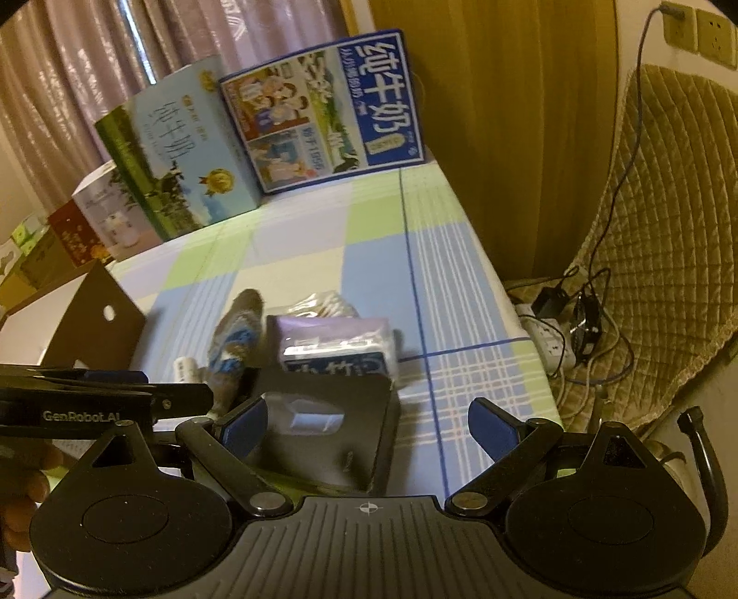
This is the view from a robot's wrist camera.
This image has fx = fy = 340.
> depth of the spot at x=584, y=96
About 49.7 centimetres
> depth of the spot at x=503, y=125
About 55.7 centimetres
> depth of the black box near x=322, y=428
About 21.4 centimetres
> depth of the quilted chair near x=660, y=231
About 43.8 centimetres
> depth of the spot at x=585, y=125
About 54.6 centimetres
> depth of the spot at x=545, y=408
About 22.9 centimetres
